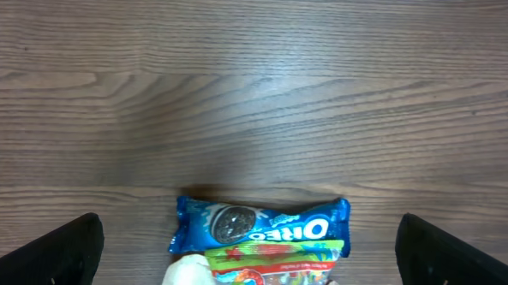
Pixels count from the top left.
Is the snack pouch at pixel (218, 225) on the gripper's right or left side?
left
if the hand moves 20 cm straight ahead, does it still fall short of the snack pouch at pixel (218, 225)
no
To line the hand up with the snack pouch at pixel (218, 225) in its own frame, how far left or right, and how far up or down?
2.7 cm to the left, 13.7 cm down
